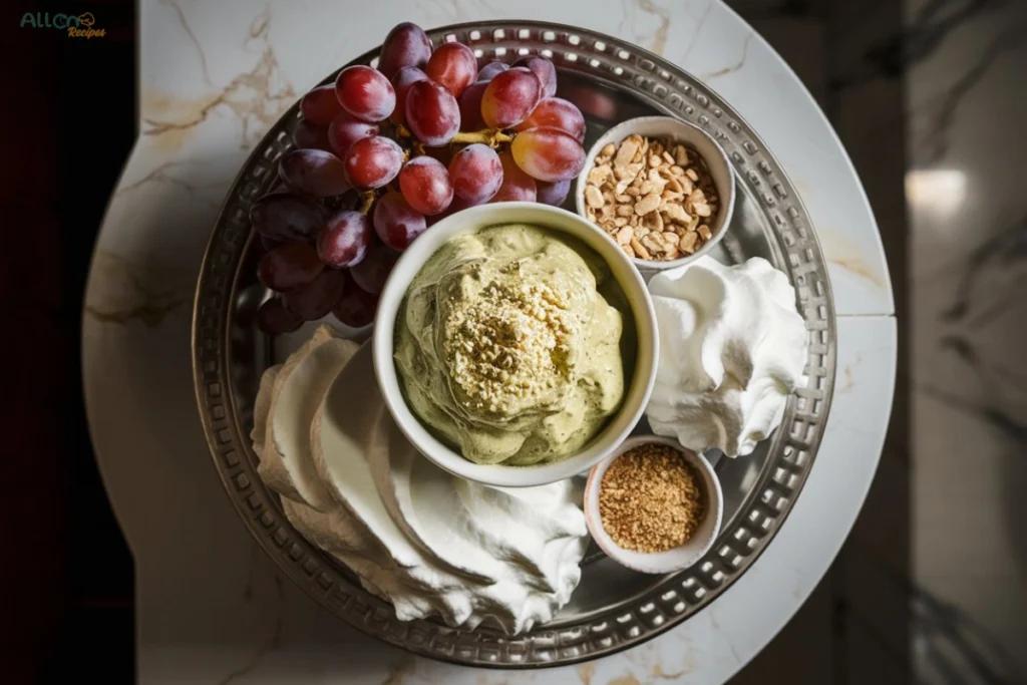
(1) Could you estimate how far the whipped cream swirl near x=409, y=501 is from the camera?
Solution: The estimated depth of the whipped cream swirl near x=409, y=501 from the camera is 0.435 meters.
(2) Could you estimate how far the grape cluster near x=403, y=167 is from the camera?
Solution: The estimated depth of the grape cluster near x=403, y=167 from the camera is 0.430 meters.
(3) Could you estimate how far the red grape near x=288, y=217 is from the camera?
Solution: The estimated depth of the red grape near x=288, y=217 from the camera is 0.444 meters.
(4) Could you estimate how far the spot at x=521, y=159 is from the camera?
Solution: The estimated depth of the spot at x=521, y=159 from the camera is 0.440 meters.
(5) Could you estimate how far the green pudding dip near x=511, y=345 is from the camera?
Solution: The estimated depth of the green pudding dip near x=511, y=345 from the camera is 0.390 meters.
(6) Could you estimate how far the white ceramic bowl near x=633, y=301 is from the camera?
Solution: The estimated depth of the white ceramic bowl near x=633, y=301 from the camera is 0.417 meters.
